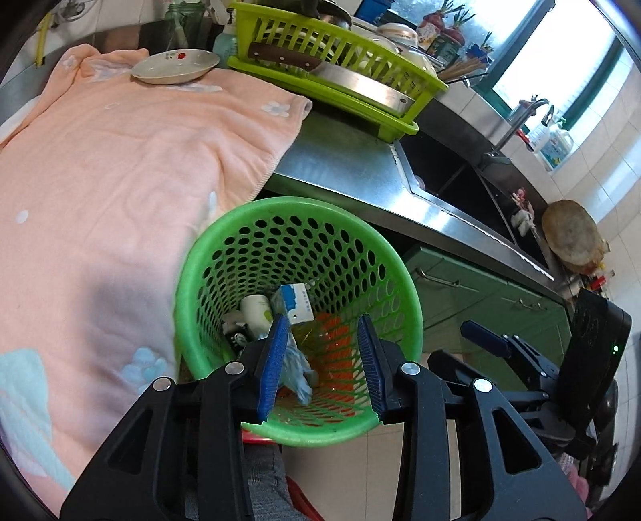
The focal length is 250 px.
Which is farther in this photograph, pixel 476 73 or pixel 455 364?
pixel 476 73

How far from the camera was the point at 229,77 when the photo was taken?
318 mm

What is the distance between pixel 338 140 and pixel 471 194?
564 mm

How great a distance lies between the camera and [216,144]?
24.2 centimetres

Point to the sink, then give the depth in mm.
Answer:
(453, 176), 777 mm

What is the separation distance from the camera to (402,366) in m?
0.07

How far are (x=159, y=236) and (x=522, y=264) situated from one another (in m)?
0.71

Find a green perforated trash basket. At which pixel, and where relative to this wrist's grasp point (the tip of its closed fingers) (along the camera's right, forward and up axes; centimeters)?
(297, 204), offset (-3.0, 16.0, 10.0)

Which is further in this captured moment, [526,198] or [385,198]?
[526,198]

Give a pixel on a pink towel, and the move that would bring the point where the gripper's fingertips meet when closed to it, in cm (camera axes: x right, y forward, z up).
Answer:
(120, 160), offset (-21.5, 5.2, 14.0)

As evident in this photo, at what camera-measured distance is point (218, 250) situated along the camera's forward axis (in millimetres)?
251

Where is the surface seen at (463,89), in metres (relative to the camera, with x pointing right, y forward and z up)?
(0.452, 0.557, 0.543)

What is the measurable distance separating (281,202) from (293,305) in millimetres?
163

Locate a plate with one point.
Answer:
(176, 66)

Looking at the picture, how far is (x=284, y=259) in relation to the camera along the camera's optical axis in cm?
37.0

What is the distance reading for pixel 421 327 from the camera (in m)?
0.27

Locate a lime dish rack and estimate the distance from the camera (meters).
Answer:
(341, 68), 0.318 meters

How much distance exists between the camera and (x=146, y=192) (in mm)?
180

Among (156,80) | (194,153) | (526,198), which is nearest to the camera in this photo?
(194,153)

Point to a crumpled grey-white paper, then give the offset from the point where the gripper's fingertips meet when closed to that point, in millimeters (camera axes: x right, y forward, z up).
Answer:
[295, 367], offset (-34, 157, -100)

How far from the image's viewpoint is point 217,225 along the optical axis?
0.23 metres

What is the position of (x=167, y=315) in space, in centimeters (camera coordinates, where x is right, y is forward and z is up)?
(-11.8, 15.8, -4.3)

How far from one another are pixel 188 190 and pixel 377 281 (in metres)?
0.26
